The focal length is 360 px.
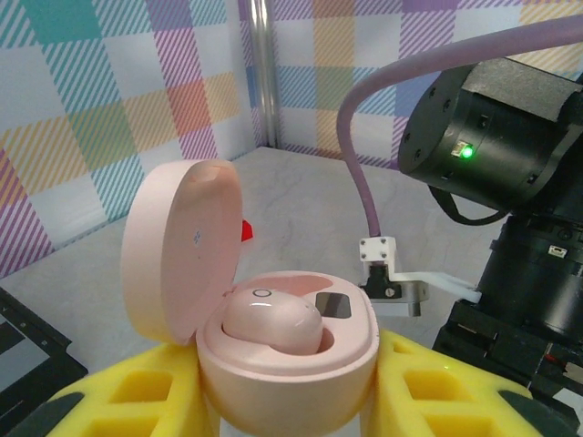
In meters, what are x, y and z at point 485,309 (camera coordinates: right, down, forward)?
(0.109, 0.049, 0.194)

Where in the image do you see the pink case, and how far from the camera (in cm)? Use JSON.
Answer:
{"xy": [292, 363], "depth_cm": 6.1}

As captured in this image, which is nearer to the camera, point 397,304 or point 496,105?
point 496,105

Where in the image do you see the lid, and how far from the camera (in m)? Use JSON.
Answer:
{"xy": [181, 251], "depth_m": 0.074}

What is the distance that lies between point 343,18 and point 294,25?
0.362 feet

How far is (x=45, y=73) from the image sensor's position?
464 mm

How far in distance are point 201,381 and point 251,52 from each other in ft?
2.644

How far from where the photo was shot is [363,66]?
68.4 centimetres

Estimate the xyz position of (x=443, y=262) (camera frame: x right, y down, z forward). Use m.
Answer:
(0.183, 0.050, 0.416)

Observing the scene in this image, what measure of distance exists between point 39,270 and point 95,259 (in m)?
0.069

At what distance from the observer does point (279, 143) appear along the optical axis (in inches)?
34.29

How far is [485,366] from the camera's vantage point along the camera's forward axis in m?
0.172

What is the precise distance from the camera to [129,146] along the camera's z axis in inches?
23.05

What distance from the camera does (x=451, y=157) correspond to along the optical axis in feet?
0.547

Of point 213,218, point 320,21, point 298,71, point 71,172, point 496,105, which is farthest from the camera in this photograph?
point 298,71

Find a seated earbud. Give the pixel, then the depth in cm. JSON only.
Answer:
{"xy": [271, 323], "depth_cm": 6.8}

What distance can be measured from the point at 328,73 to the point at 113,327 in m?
0.609

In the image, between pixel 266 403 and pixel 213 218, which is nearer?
pixel 266 403

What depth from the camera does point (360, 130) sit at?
0.746m

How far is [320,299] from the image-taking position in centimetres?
8.9
